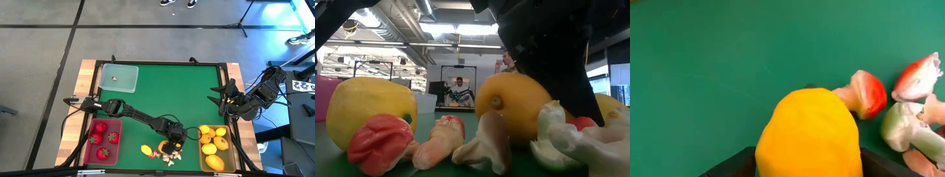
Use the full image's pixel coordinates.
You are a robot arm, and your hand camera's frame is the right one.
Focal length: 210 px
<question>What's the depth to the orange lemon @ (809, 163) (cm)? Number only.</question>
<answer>8.2</answer>
